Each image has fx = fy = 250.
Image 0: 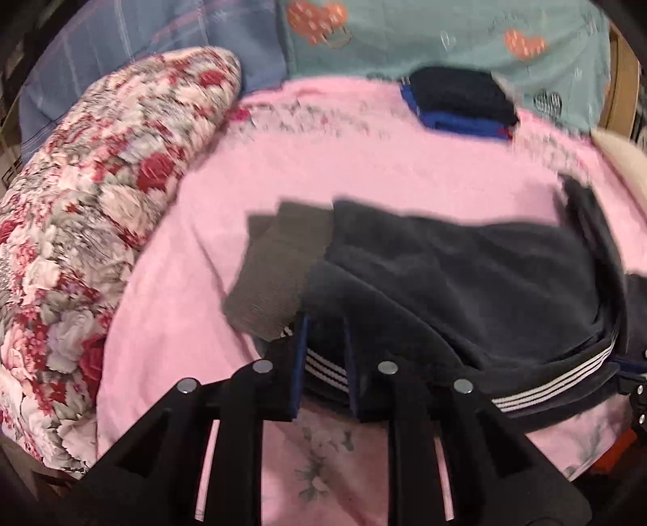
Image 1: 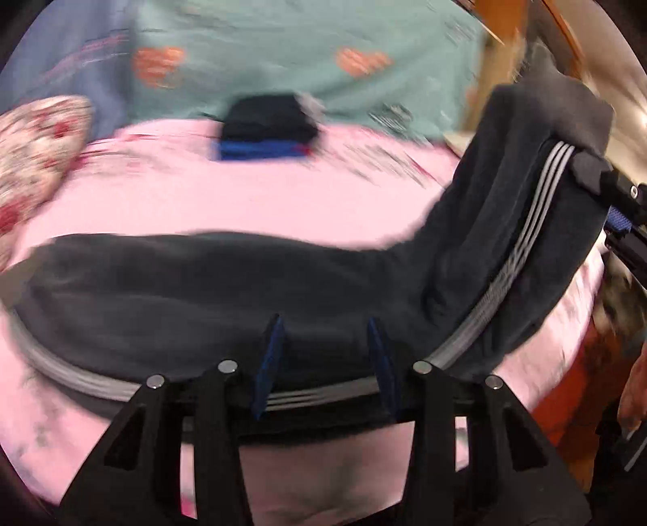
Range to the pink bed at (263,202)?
The camera is 344 mm from the pink bed at (263,202).
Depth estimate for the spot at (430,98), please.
Depth: 717 mm.
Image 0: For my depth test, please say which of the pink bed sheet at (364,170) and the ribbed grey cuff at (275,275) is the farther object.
The pink bed sheet is farther.
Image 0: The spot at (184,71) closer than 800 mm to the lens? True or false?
True.
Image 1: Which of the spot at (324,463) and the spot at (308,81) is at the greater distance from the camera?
The spot at (308,81) is deeper.
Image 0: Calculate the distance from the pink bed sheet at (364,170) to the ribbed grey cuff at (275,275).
Straight line: 222 mm.
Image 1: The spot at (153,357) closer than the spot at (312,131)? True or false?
True.
